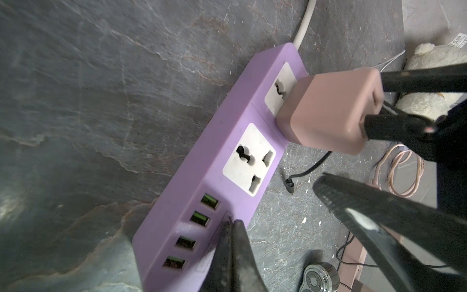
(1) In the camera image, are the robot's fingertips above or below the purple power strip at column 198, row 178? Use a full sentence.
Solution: The robot's fingertips appear below the purple power strip at column 198, row 178 in the camera image.
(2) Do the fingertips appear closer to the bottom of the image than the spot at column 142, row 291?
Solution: No.
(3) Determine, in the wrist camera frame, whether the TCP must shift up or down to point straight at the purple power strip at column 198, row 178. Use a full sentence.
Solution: In the gripper's camera frame, the direction toward the purple power strip at column 198, row 178 is up.
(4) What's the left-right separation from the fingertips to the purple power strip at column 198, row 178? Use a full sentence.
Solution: Compared with the fingertips, the purple power strip at column 198, row 178 sits off to the side by 1.8 cm to the left.
